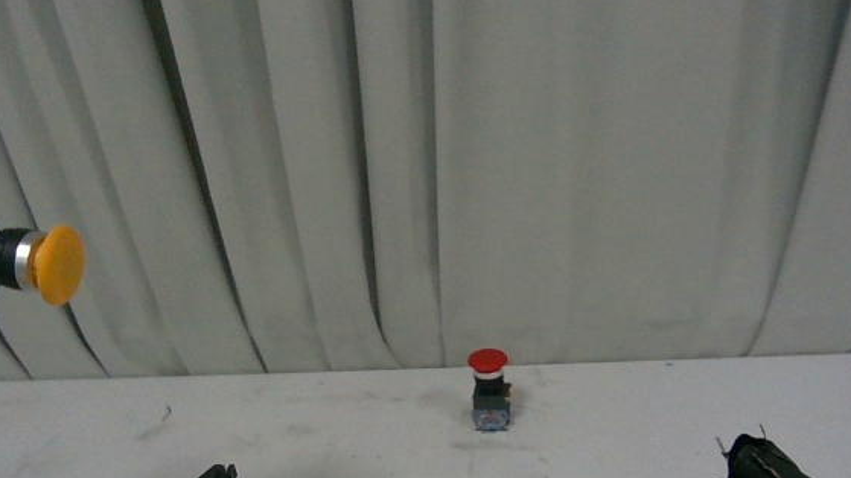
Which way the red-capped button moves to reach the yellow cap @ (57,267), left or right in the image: left.
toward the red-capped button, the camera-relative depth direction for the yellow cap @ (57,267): farther
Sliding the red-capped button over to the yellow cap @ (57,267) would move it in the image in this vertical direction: up.
